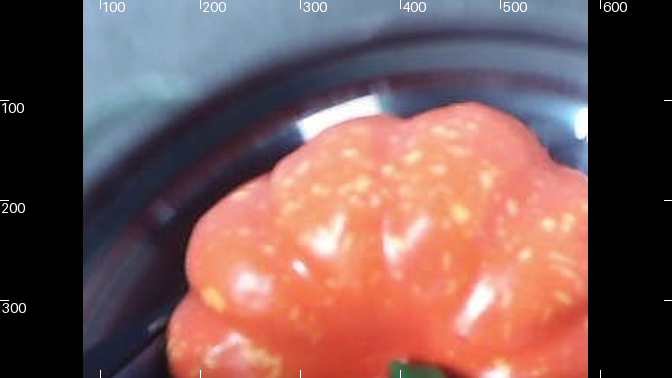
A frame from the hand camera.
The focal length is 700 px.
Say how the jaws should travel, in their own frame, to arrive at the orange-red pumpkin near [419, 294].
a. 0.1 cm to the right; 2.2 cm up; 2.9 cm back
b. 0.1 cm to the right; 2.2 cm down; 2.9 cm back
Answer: a. 0.1 cm to the right; 2.2 cm up; 2.9 cm back
